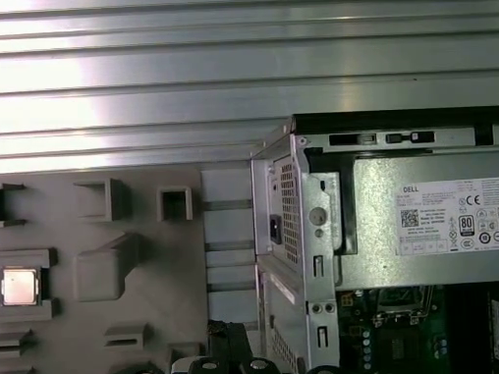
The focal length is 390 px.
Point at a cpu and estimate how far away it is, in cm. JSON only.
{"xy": [20, 287], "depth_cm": 35.6}
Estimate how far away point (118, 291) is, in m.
0.234
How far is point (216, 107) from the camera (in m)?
0.387
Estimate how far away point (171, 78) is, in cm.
38.7
